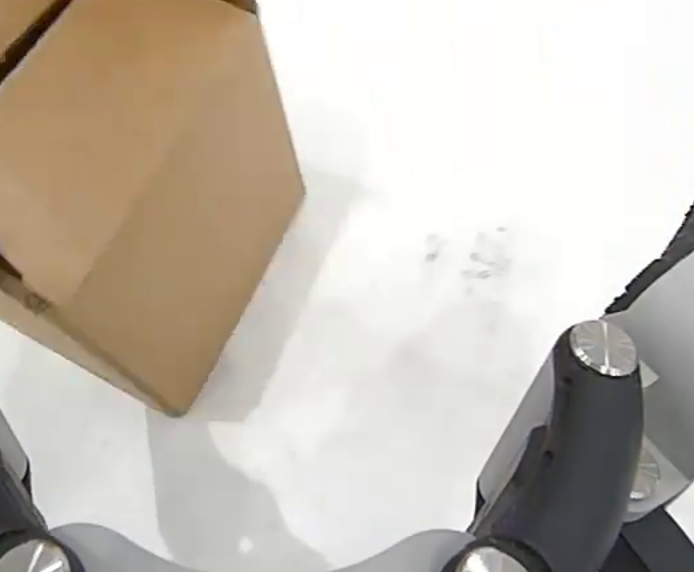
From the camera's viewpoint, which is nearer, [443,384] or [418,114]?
[443,384]

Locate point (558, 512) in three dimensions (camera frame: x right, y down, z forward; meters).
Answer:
(0.020, 0.023, 0.071)

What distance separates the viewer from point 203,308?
167 mm

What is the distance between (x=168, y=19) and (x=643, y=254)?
0.142 metres

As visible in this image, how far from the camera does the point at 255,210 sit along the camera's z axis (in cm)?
17.2

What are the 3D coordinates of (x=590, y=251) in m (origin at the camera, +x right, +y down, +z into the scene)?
(0.067, -0.008, 0.189)

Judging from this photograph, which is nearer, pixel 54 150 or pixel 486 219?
pixel 54 150

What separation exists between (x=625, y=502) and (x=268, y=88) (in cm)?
11.6

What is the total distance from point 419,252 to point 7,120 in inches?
4.64

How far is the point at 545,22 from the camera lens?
0.225 metres

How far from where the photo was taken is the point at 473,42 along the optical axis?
22.5 centimetres

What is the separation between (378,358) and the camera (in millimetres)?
183

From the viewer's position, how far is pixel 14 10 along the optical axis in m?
0.135

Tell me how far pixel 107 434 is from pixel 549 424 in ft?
0.458

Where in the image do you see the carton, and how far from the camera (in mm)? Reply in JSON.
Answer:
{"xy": [124, 176], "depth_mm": 121}

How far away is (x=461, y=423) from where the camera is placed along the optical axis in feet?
0.571

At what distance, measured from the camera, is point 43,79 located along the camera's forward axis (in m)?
0.122

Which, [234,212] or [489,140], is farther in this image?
[489,140]
